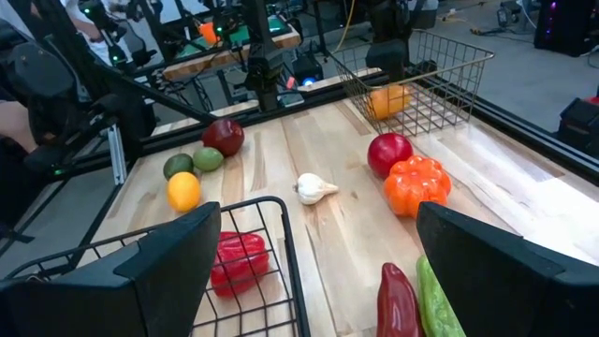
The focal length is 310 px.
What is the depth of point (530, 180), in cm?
40.2
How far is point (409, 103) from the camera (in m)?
0.607
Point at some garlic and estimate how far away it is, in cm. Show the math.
Pixel: (311, 187)
Edge pixels: (308, 173), (320, 198)
Size in the image = sqrt((320 - 308)^2 + (198 - 173)^2) = 28 px
Real size: about 4.2 cm
Distance from the camera = focal length * real size / size in the image = 310 * 4.2 / 28 = 46.5 cm
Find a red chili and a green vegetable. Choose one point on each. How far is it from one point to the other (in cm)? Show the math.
Red chili: pixel (396, 282), depth: about 29.0 cm
Green vegetable: pixel (209, 158), depth: about 59.5 cm
Gap in the image plane: about 29.5 cm
Depth gap = 59.5 - 29.0 = 30.5 cm
Total distance = sqrt(gap in the image plane^2 + depth gap^2) = sqrt(29.5^2 + 30.5^2) = 42.4 cm
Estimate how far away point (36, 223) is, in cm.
227.4
